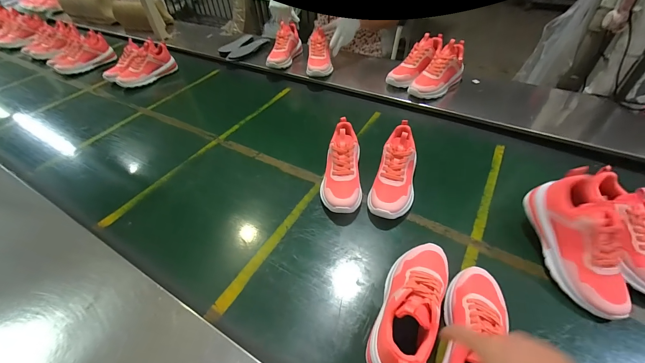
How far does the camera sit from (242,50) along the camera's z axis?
1.117 m

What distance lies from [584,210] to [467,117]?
39.2 cm

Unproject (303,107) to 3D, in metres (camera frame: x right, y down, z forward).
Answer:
(-0.085, -0.329, 1.265)

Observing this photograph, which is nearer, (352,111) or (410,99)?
(410,99)

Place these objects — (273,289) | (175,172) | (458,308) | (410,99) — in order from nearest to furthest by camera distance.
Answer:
(458,308), (273,289), (175,172), (410,99)

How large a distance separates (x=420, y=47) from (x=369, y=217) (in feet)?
1.986

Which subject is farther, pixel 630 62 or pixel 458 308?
pixel 630 62

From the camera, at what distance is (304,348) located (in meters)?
0.437

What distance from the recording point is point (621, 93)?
30.68 inches

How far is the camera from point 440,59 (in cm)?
82.6

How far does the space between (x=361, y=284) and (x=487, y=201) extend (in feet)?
1.121

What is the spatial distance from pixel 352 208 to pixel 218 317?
0.309 m

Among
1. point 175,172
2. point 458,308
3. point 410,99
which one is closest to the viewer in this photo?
point 458,308

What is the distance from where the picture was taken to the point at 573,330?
0.446m

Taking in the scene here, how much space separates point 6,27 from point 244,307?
1.843 m

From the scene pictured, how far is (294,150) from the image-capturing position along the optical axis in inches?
51.78

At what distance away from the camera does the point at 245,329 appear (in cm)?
45.2

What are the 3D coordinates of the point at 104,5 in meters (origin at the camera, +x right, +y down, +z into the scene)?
(-1.109, -0.898, 1.444)

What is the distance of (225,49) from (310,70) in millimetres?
407

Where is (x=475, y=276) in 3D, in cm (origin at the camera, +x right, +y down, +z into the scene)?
(24.8, 15.3, 45.9)

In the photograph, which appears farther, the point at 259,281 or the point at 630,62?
the point at 630,62

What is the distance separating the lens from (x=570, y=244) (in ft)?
1.551

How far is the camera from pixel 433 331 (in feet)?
1.216
